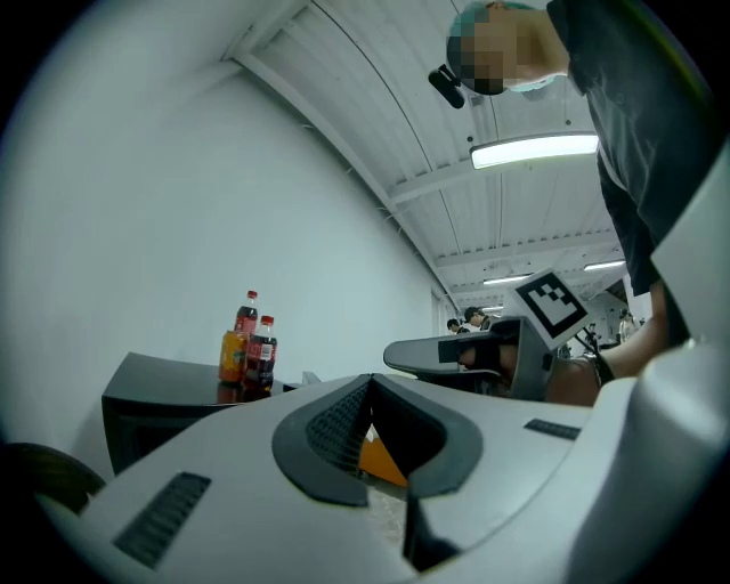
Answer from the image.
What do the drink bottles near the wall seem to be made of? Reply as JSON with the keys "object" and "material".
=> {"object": "drink bottles", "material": "plastic"}
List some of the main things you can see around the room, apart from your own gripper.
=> Drink bottles, black stand, person, ceiling lights, square marker, white wall
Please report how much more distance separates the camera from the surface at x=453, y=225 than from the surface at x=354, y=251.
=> The range offset of the surface at x=453, y=225 beyond the surface at x=354, y=251 is 2.9 ft.
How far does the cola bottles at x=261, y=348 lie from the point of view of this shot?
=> The distance from the camera to the cola bottles at x=261, y=348 is 1.0 ft.
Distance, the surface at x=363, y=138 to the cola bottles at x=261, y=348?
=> The actual distance between the surface at x=363, y=138 and the cola bottles at x=261, y=348 is close to 6.2 ft.
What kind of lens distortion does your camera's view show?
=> Strong fisheye distortion, with dark corners
